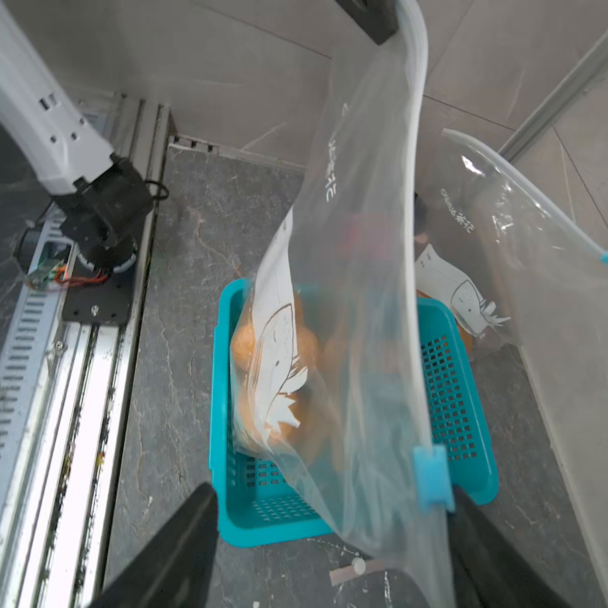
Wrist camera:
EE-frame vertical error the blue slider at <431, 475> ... 1.5 cm up.
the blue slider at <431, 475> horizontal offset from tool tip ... 2.4 cm to the right.
